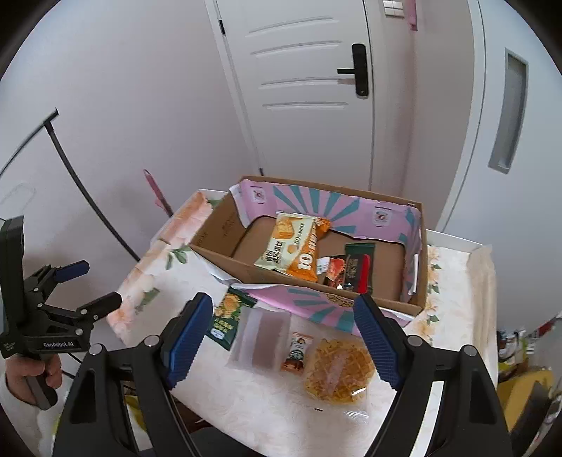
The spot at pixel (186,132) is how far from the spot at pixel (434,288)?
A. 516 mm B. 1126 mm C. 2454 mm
B. 1126 mm
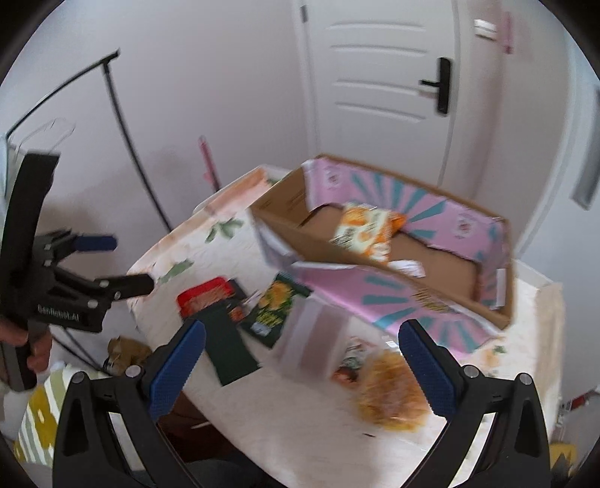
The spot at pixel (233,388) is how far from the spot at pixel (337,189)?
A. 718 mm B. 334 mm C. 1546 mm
B. 334 mm
